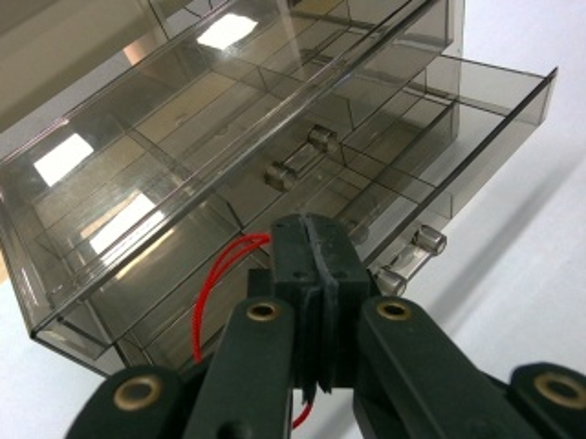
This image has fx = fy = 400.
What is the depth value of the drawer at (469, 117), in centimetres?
23.6
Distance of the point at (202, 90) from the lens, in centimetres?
22.2
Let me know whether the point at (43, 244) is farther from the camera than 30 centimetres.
nope
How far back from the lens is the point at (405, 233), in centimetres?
16.0
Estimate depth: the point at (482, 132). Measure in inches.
9.3
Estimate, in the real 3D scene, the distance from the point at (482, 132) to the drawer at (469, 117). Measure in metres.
0.011
